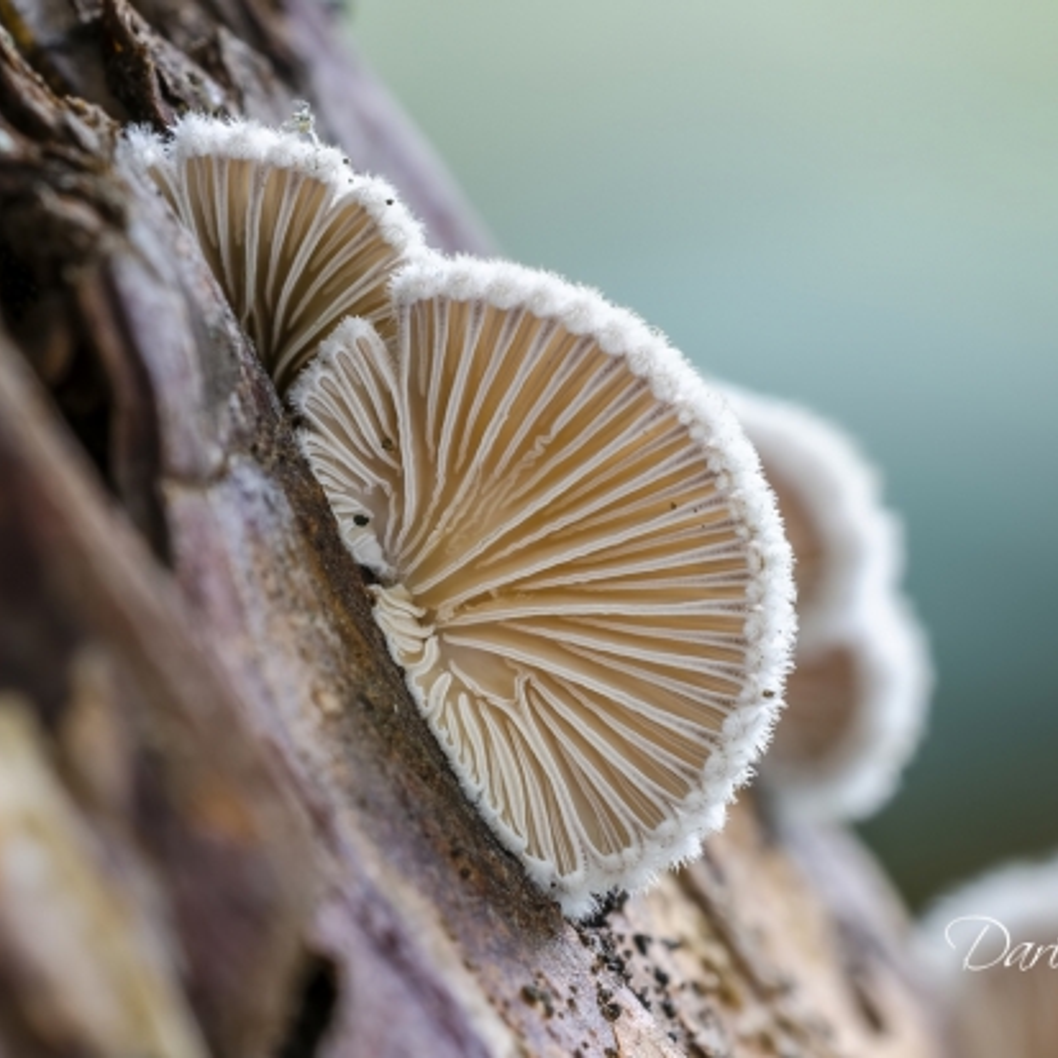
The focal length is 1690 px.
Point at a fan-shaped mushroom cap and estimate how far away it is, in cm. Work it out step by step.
Pixel: (559, 562)
Opposite edges: (431, 260), (682, 859)
Span in pixels = √((682 − 431)² + (859 − 260)²) = 649 px
Real span ≈ 1.9 cm
Depth = focal length × real span ÷ span in pixels = 1690 × 1.9 ÷ 649 = 4.9 cm
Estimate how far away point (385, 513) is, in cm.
5.1
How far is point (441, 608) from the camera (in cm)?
5.1
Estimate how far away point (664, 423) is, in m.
0.05
